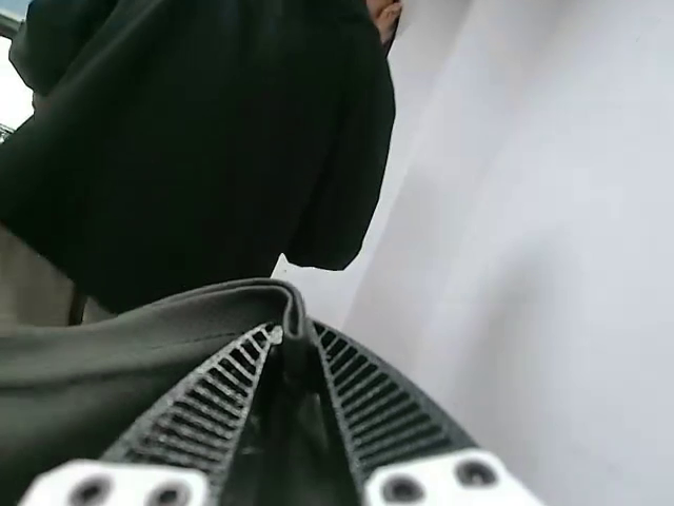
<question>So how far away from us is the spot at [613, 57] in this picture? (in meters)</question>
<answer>Approximately 0.751 meters.</answer>
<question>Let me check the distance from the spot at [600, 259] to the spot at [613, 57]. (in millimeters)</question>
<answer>Approximately 335 millimeters.</answer>
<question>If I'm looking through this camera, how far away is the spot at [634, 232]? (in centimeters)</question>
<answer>Approximately 63.7 centimeters.</answer>
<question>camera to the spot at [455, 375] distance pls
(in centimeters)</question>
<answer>Approximately 80.3 centimeters.</answer>
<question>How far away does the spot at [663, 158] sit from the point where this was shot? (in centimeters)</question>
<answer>Approximately 63.6 centimeters.</answer>
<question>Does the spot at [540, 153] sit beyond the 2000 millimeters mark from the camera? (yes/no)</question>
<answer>No.</answer>
